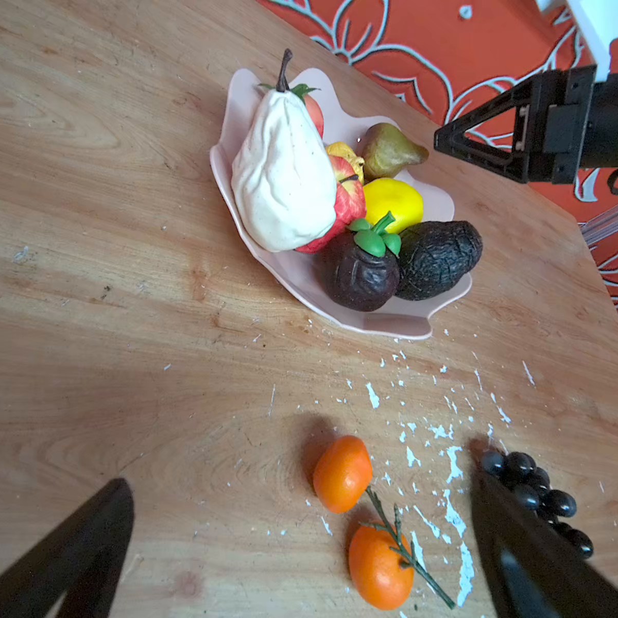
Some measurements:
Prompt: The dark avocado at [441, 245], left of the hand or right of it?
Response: Right

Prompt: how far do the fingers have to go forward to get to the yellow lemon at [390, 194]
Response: ~0.25 metres

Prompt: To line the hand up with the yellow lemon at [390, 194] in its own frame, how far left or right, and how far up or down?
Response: Right by 0.08 metres, up by 0.03 metres

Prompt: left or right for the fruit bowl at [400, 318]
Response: Right

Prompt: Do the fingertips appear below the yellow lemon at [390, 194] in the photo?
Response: Yes

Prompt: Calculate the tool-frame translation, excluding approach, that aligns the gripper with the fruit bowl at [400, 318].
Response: Right by 0.08 metres, down by 0.05 metres

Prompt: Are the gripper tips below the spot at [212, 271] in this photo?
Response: Yes

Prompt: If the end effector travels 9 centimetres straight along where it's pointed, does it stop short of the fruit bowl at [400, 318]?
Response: Yes

